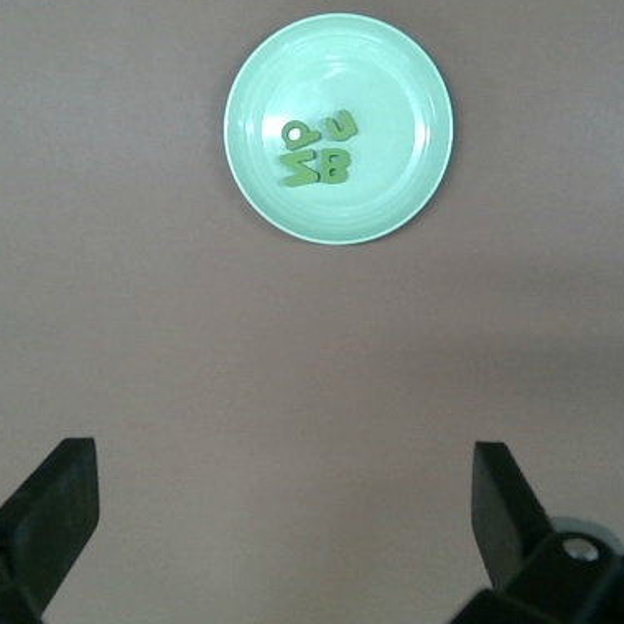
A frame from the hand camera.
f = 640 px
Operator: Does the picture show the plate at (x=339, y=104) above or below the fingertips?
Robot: above
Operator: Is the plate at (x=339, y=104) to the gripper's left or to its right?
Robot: right
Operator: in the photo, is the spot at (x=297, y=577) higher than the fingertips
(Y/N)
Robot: N
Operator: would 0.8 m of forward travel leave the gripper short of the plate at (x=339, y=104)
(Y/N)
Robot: N
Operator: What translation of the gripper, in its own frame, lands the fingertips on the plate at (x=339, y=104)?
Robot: 0.023 m to the right, 0.144 m up, 0.424 m forward
